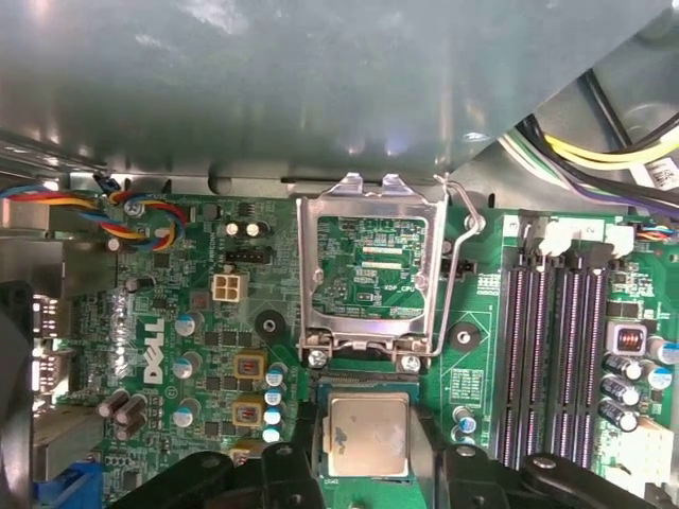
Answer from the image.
From where the camera is, is point 233,250 the more distant one compared to point 39,145?
[A] No
[B] Yes
B
Let me check the distance from point 39,145 to point 539,243.
[A] 11.1 cm
[B] 24.1 cm
[C] 7.6 cm
[D] 16.4 cm
D
If you measured straight from point 385,433 to point 186,110 with a ruler, what would you get?
[A] 6.0 cm
[B] 26.7 cm
[C] 12.7 cm
[D] 56.5 cm
C
What's the spatial distance between point 233,250 and point 640,262?
[A] 8.6 cm
[B] 15.3 cm
B
